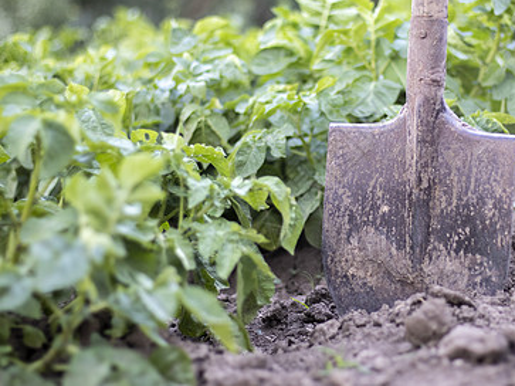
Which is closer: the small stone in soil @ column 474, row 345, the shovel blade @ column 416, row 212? Of the shovel blade @ column 416, row 212 and the small stone in soil @ column 474, row 345, the one nearer the lens is the small stone in soil.
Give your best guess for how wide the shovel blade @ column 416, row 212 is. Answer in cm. In reality, the shovel blade @ column 416, row 212 is 19.8 cm wide.
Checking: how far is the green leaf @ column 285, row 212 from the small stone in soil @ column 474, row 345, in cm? Going straight from the green leaf @ column 285, row 212 to the small stone in soil @ column 474, row 345 covers 23.0 cm.
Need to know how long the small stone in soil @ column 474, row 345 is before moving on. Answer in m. In real life, the small stone in soil @ column 474, row 345 is about 0.059 m long.
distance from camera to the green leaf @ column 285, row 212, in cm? The green leaf @ column 285, row 212 has a depth from the camera of 95.0 cm.
